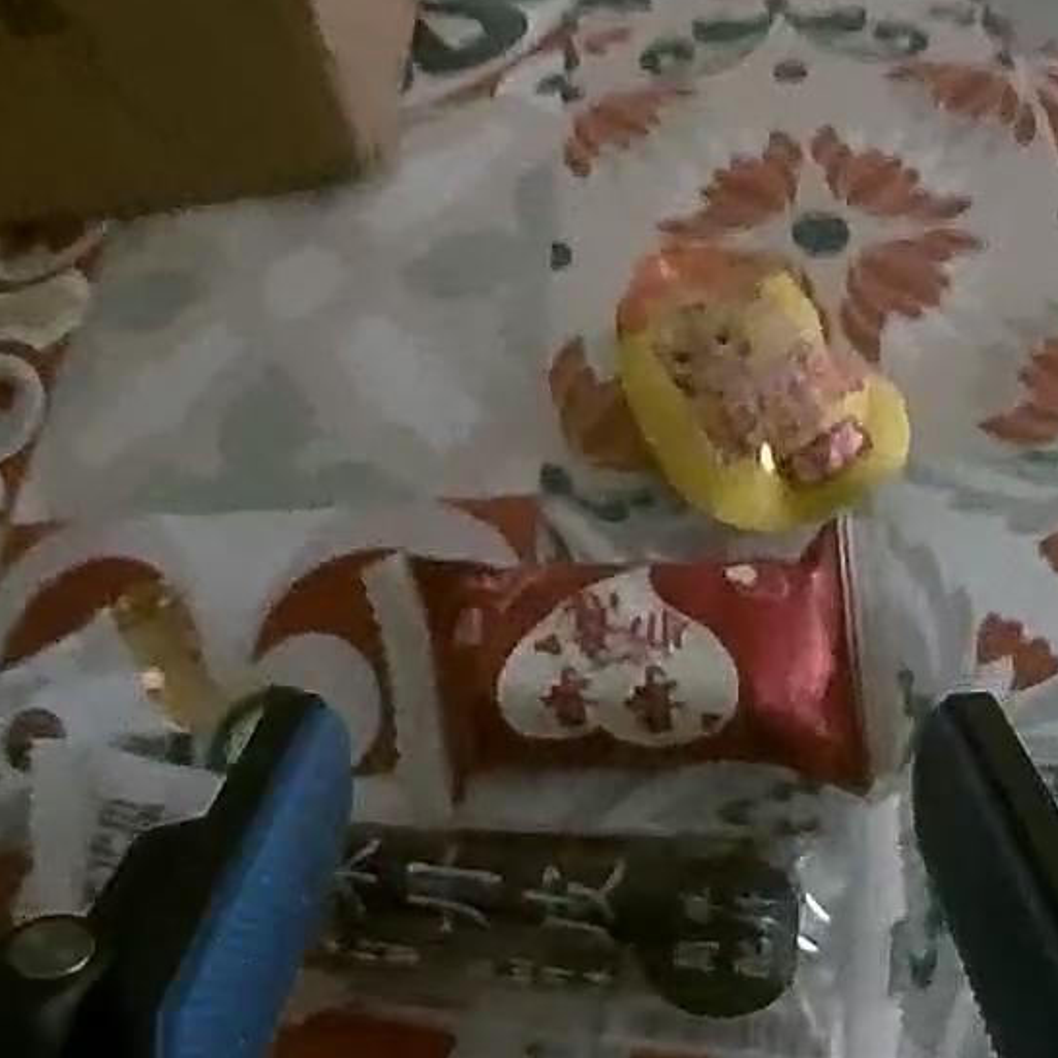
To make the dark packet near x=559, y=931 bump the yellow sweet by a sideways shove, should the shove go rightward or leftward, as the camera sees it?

rightward

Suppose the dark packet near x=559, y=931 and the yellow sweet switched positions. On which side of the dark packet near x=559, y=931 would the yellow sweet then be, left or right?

left

